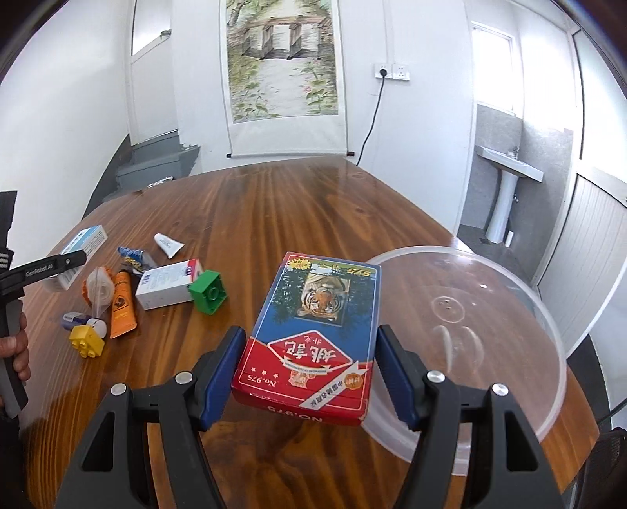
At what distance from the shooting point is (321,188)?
0.506 meters

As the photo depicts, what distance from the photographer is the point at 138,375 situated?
0.164 m

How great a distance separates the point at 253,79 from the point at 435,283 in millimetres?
1426

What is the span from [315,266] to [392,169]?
3.959ft

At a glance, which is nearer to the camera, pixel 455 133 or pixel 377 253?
pixel 377 253

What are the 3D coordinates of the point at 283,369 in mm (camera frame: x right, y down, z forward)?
(-10, 42, 93)

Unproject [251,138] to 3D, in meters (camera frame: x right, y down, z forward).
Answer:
(-0.340, -0.778, 1.271)

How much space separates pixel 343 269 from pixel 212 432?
0.145 m

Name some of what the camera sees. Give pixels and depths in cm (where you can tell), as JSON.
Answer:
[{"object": "vitamin box", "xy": [84, 248]}, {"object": "clear plastic lid", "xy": [489, 333]}, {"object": "tiger", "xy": [317, 329], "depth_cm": 10.7}]

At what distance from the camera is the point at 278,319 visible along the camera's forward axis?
111mm

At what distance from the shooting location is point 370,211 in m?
0.401

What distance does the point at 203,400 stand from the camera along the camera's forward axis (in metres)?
0.064

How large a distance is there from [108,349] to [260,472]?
20.2 cm

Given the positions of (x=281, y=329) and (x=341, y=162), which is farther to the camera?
(x=341, y=162)

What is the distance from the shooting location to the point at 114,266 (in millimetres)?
308

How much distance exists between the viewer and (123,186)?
1.573m

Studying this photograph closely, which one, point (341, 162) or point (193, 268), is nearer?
point (193, 268)

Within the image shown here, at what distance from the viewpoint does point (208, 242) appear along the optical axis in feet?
1.117
